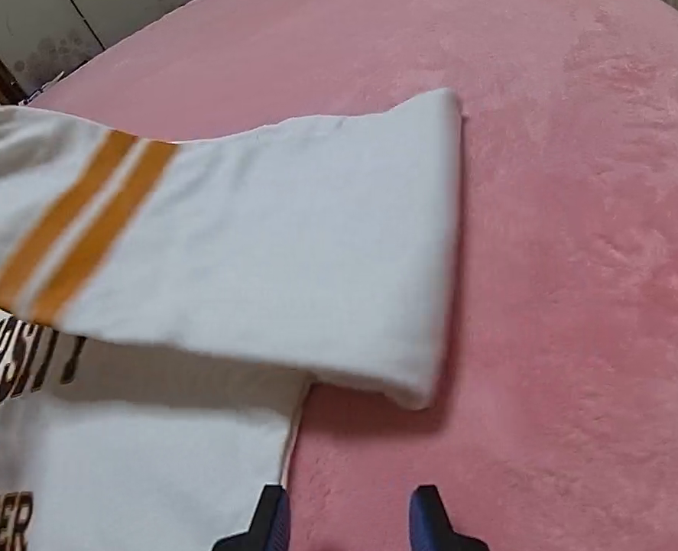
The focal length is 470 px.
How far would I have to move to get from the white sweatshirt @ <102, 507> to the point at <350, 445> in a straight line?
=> The straight-line distance between the white sweatshirt @ <102, 507> and the point at <350, 445> is 110mm.
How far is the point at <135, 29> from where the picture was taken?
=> The z-distance from the camera to the point at <135, 29> is 1958mm.
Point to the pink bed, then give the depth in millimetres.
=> <653, 278>, 143mm
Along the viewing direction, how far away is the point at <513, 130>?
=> From the viewpoint of this photo, the point at <513, 130> is 226mm away.
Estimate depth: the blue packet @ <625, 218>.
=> I'd need a view that shows the blue packet, and this one doesn't.
